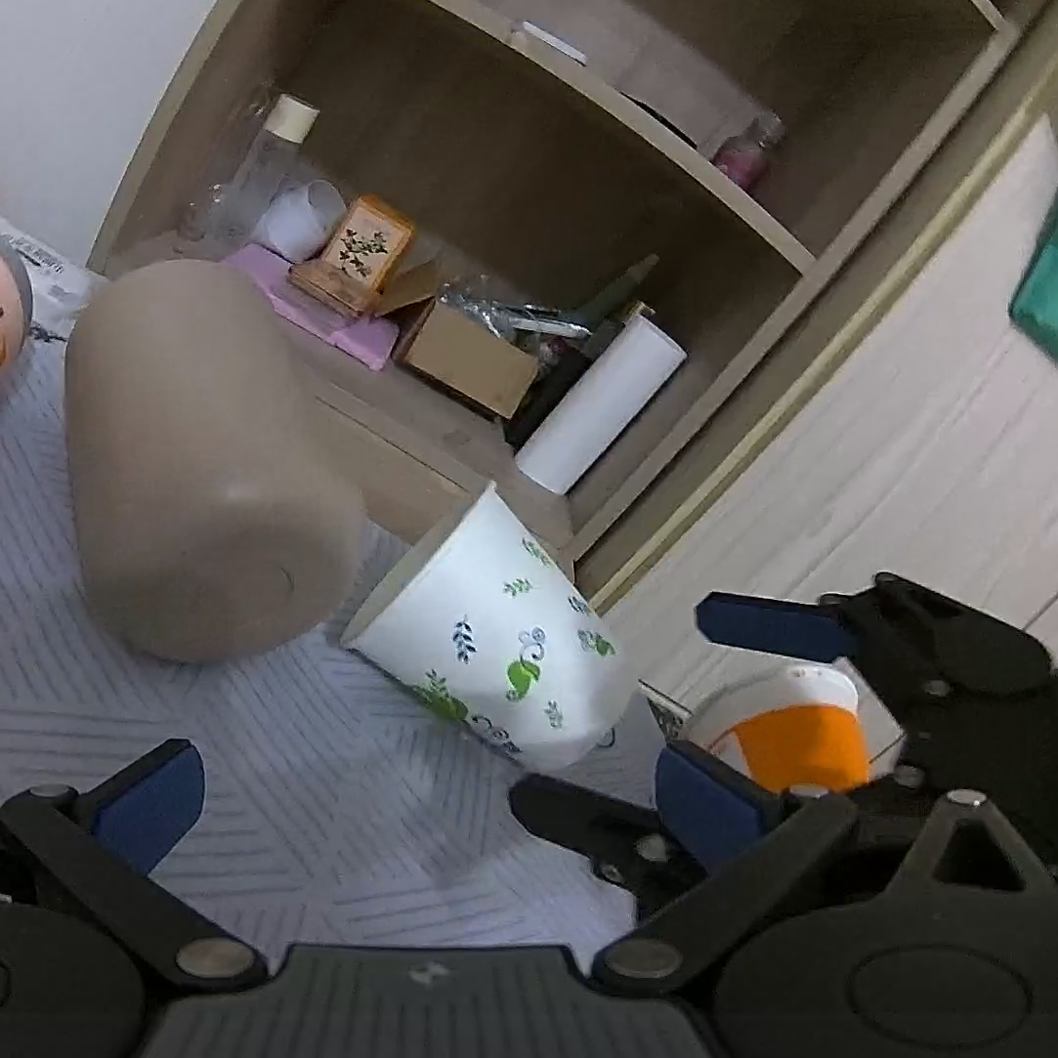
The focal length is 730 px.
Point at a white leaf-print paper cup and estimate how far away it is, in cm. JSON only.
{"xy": [477, 619], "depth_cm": 20.8}
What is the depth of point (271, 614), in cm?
18.1
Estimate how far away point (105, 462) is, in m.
0.165
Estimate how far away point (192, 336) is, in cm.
17.8
